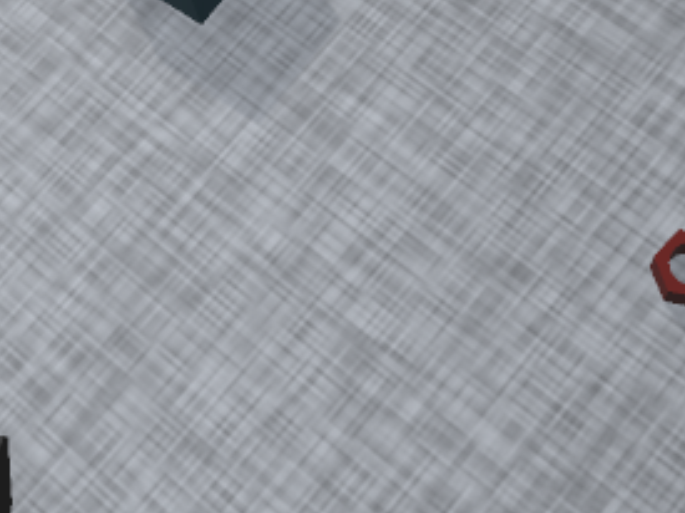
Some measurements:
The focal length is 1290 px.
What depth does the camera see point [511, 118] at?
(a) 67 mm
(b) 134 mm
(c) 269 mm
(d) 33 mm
c
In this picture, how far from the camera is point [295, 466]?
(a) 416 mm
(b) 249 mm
b
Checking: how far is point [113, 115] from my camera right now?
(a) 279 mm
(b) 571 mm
a
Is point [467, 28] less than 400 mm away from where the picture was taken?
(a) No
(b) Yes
b
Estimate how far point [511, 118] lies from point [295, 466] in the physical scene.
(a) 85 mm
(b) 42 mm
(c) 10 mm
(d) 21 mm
a
